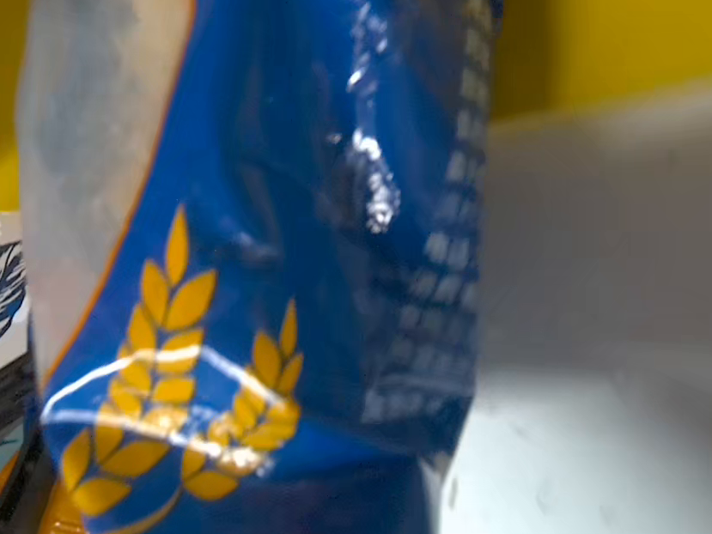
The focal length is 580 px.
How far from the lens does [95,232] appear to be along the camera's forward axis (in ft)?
0.23

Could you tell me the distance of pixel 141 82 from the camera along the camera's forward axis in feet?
0.23

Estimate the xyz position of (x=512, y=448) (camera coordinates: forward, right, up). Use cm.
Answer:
(13.3, 3.4, -3.8)

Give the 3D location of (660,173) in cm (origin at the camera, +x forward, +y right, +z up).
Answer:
(10.1, 5.1, 1.5)

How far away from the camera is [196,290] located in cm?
6.8

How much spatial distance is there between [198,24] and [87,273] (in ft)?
0.10

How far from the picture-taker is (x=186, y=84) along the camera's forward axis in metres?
0.07

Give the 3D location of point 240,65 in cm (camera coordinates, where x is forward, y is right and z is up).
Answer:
(6.7, -1.4, 2.2)

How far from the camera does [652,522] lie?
108 millimetres

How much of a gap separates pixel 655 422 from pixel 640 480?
0.035ft

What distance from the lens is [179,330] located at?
68mm

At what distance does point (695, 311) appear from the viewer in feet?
0.33

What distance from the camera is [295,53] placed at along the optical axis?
69 mm

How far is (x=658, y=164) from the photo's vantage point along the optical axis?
0.333 feet
